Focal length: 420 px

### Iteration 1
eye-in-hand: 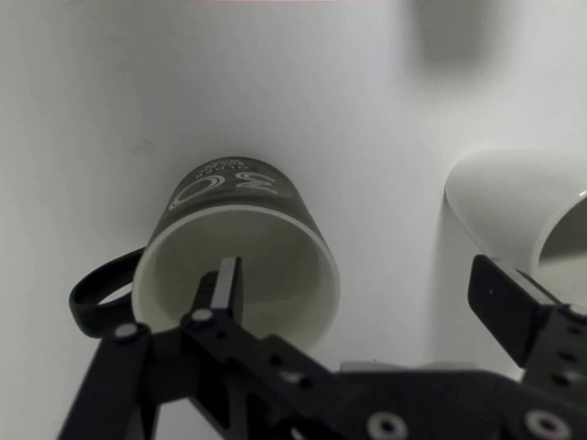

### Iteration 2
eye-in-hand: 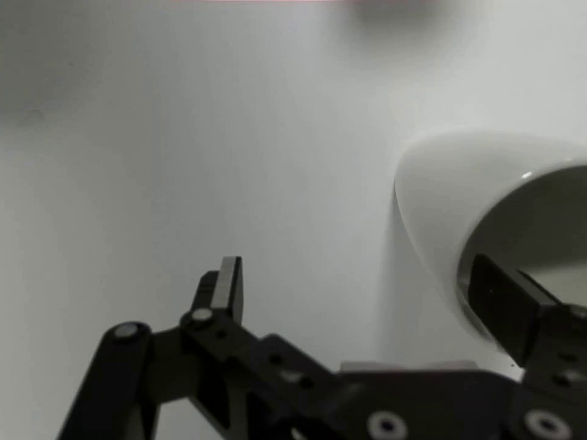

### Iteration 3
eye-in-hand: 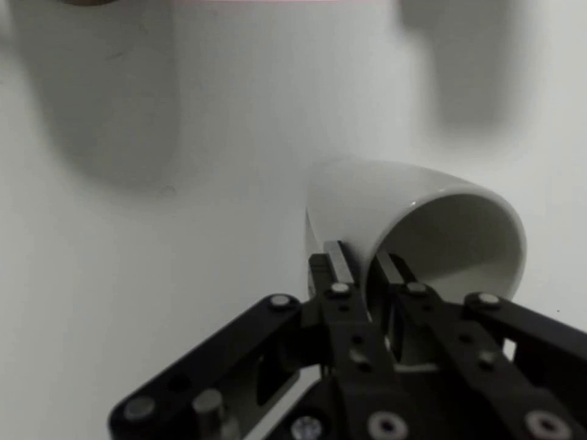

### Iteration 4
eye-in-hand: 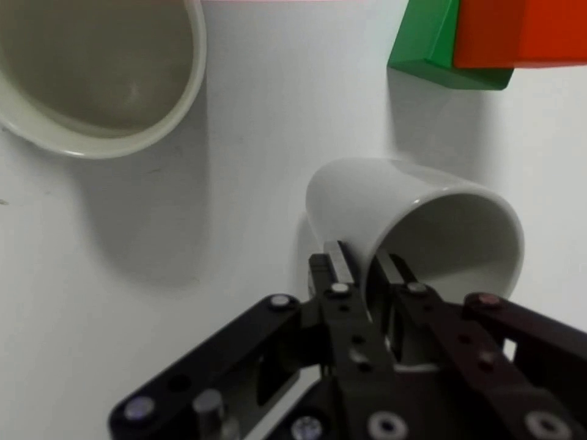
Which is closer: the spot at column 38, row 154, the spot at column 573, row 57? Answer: The spot at column 573, row 57
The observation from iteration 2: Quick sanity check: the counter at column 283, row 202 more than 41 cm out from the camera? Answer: No
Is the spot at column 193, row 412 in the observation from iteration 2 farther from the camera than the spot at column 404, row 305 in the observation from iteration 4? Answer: Yes
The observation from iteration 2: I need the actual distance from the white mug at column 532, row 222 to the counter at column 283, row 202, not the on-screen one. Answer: Approximately 11.7 cm
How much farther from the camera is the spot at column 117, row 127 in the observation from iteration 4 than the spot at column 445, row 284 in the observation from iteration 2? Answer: 8.9 cm
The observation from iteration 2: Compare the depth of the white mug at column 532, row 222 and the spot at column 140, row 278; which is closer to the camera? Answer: The white mug at column 532, row 222
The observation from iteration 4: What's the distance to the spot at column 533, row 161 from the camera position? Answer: Approximately 30.0 cm
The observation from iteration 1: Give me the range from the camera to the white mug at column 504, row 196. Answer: Approximately 21.0 cm
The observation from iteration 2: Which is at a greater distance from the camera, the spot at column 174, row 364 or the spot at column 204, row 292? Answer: The spot at column 204, row 292
